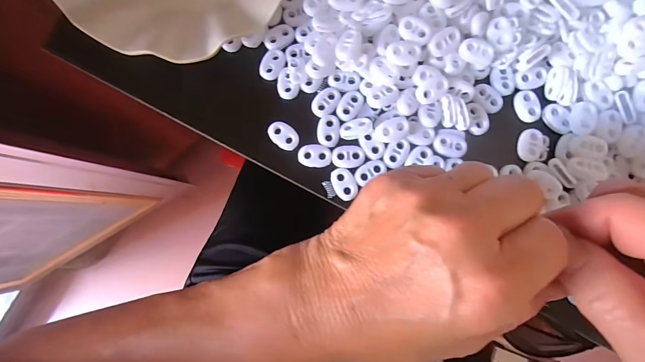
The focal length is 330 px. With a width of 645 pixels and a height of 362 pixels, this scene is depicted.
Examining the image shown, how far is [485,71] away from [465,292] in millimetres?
176

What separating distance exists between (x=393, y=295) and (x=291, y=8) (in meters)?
0.21

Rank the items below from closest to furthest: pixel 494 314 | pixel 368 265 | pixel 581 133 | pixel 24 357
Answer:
pixel 494 314
pixel 368 265
pixel 24 357
pixel 581 133

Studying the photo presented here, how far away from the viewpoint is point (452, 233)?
125 millimetres

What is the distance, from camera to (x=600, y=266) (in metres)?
0.13

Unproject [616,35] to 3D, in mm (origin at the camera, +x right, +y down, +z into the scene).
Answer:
(191, -95, 215)

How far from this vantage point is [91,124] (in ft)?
2.04

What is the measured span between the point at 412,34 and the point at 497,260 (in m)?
0.16

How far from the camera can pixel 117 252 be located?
102.0 cm

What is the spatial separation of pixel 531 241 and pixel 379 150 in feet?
0.38

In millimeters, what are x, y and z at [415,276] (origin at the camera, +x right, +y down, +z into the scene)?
(36, 37, 129)

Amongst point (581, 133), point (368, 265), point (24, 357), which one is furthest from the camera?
point (581, 133)

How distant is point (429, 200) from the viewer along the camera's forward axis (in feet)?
0.45

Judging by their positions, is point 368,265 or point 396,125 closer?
point 368,265

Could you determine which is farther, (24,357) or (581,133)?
(581,133)

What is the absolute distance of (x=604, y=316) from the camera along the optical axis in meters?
0.12

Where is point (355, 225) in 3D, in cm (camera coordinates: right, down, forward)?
(1.5, 2.1, 15.5)

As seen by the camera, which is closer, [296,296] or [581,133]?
[296,296]

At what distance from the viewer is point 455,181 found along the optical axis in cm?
14.6

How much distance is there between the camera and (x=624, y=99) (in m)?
0.22

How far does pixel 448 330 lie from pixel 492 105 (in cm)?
16.9

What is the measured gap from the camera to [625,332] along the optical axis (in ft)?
0.39

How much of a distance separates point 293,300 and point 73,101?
63.2cm
